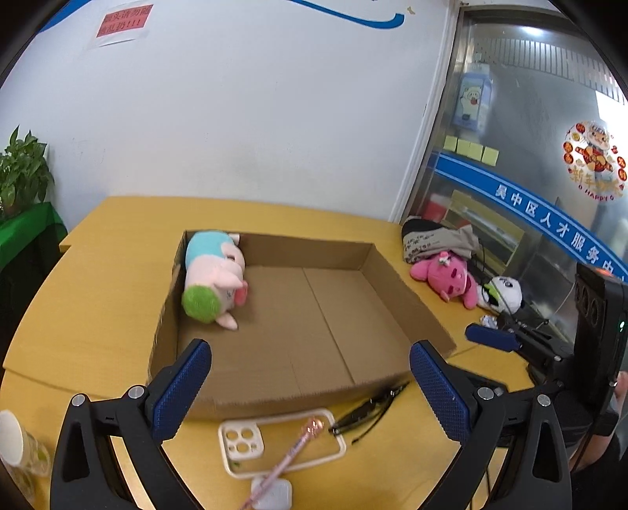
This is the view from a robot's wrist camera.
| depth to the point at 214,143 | 73.0 centimetres. |
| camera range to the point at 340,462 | 22.7 centimetres. |
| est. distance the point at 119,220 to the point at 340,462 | 79.8 centimetres. |
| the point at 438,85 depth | 78.2 centimetres. |
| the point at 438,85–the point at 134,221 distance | 138.2 centimetres. |
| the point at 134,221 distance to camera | 56.5 centimetres. |
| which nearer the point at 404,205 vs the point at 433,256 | The point at 433,256. |
